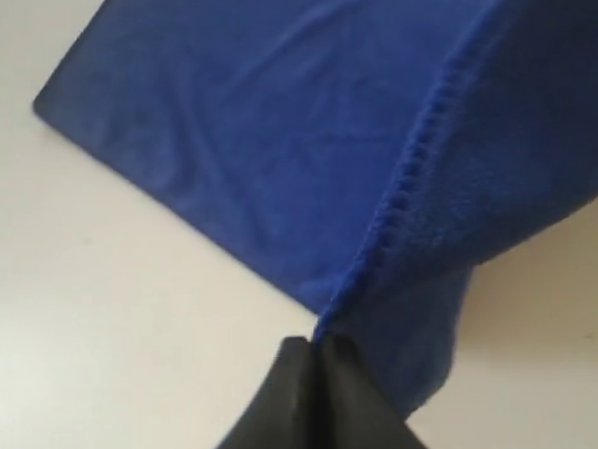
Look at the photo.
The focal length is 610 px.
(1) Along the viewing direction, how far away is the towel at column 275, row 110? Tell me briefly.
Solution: Measured from the camera, the towel at column 275, row 110 is 46.7 centimetres away.
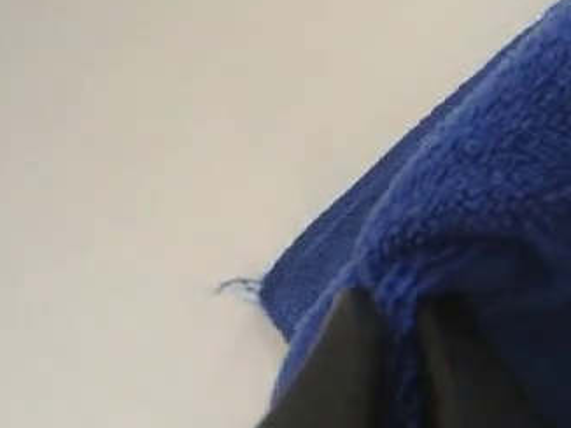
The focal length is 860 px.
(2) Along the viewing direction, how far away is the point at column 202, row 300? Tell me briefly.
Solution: Measured from the camera, the point at column 202, row 300 is 27.6 centimetres away.
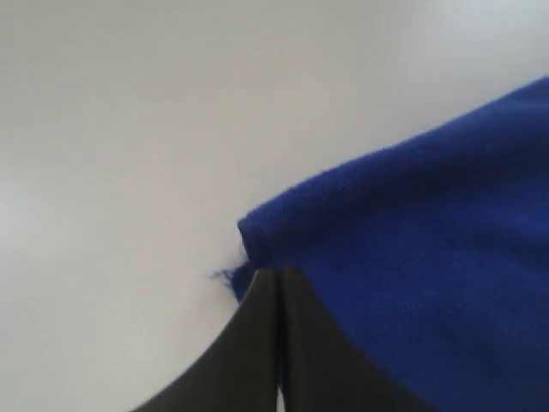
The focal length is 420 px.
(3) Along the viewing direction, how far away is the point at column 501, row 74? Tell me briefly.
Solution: Measured from the camera, the point at column 501, row 74 is 22.4 centimetres away.
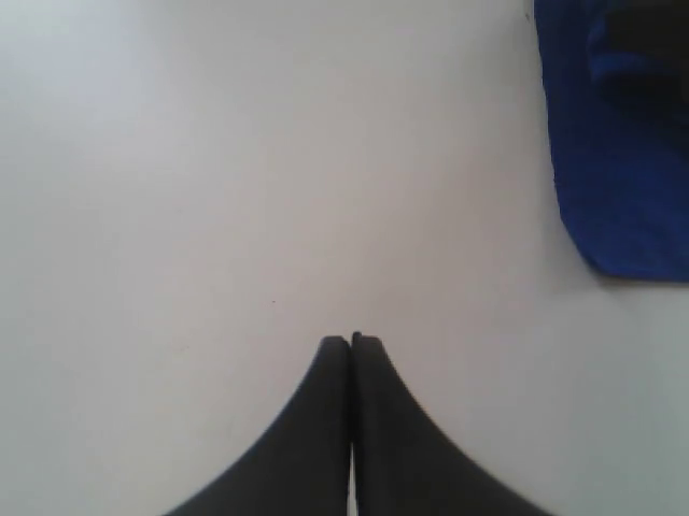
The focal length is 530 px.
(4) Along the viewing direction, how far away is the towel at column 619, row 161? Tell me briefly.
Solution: Measured from the camera, the towel at column 619, row 161 is 33.9 centimetres away.
